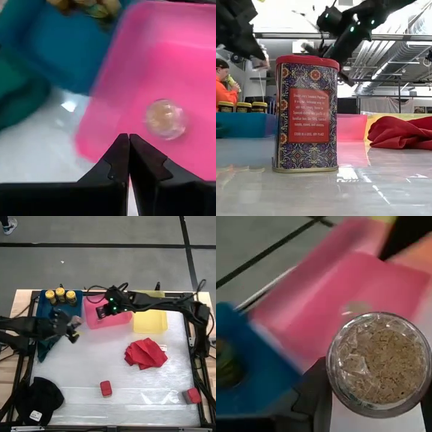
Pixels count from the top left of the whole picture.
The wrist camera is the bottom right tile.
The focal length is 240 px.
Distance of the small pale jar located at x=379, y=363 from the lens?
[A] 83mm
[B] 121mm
[A]
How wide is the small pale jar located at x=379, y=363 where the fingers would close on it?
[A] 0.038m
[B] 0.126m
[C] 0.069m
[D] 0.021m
[A]
